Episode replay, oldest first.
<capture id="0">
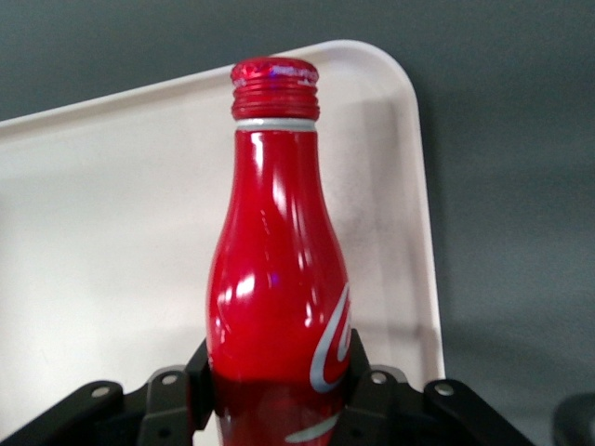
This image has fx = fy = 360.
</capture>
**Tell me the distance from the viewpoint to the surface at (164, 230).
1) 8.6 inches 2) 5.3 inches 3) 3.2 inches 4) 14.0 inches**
1)

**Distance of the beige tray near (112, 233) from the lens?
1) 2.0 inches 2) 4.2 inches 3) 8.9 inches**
3)

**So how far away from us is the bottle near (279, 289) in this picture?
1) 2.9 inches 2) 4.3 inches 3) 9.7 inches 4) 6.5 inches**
2)

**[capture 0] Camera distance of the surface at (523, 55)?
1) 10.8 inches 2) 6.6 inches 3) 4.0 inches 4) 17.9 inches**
2)

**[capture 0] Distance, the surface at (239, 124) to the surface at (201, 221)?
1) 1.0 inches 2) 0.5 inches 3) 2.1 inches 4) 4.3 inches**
4)

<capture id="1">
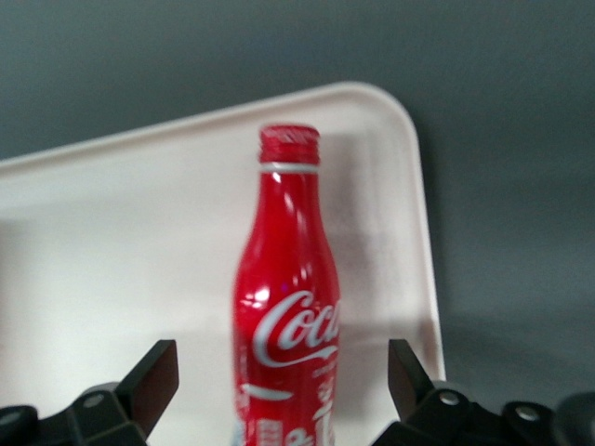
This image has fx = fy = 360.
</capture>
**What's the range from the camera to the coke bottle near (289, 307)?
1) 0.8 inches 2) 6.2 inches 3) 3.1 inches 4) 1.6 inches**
2)

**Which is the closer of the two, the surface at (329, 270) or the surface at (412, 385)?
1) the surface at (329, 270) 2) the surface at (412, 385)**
2)

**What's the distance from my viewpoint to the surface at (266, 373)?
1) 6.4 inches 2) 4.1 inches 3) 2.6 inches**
1)

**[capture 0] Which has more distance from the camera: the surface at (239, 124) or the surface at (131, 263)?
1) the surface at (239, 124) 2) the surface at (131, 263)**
2)

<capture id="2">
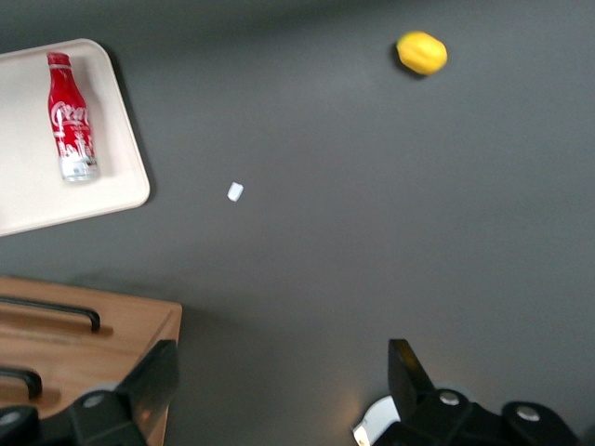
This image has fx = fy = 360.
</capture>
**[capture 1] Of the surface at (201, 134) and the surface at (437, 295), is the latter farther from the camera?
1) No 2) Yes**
1)

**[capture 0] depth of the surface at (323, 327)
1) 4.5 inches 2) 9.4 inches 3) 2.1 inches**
1)

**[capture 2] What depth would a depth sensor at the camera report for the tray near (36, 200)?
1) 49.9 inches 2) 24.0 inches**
2)

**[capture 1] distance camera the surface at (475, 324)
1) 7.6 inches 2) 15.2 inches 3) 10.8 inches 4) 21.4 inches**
1)

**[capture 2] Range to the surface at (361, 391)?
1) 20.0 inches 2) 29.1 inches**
2)

